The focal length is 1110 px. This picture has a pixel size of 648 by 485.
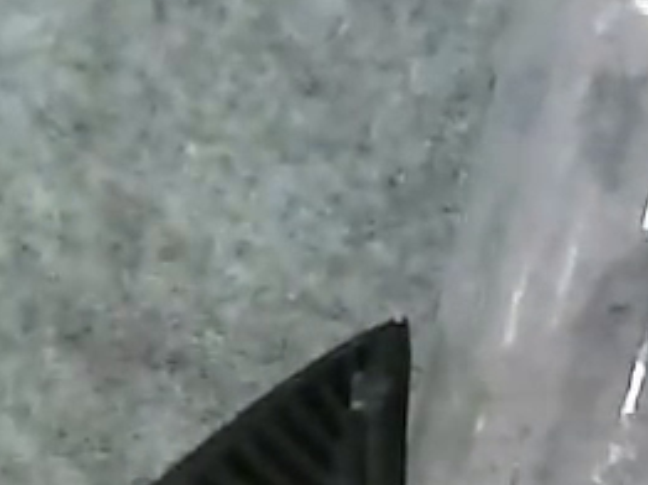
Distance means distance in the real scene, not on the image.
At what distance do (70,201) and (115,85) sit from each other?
0.01 m

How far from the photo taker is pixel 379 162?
0.13 metres

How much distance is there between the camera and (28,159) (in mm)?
133

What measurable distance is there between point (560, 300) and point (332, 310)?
0.03m

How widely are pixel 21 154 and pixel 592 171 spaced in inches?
2.52

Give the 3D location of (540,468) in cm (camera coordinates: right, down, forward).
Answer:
(2.6, 2.7, 13.4)

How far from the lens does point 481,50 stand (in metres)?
0.12

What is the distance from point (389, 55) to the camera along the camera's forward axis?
0.12 metres

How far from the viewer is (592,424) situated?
130 millimetres

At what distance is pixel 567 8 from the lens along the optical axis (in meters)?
0.12

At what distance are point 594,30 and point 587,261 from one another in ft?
0.09

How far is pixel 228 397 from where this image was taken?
5.67 inches

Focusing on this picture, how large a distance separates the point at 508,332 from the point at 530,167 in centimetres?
2.0

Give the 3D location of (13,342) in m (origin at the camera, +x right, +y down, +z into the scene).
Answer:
(-0.036, 0.012, 0.143)

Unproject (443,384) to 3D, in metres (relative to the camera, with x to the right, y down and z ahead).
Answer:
(0.014, 0.017, 0.133)

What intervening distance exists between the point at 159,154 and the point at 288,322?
2.5 cm

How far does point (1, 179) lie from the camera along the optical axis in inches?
5.30

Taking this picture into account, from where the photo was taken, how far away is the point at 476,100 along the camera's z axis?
0.414 feet
